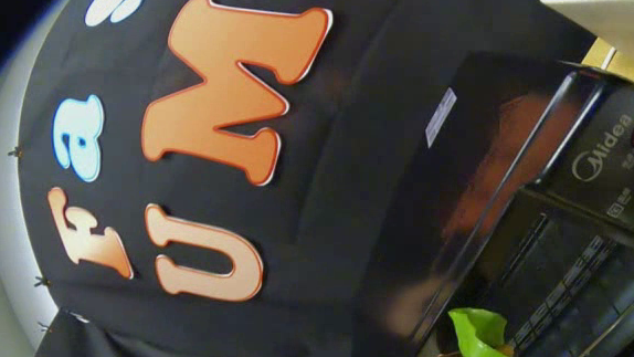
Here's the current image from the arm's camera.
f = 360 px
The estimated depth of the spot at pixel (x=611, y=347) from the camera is 0.161m.
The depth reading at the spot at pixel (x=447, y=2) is 0.462m.
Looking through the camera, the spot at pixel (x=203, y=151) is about 0.662m away.
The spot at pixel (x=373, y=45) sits 0.520m from the camera.
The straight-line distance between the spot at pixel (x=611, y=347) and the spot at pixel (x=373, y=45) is 0.528m.
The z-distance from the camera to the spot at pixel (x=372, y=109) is 0.570m.
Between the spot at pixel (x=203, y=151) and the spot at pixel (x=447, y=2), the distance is 0.485m.
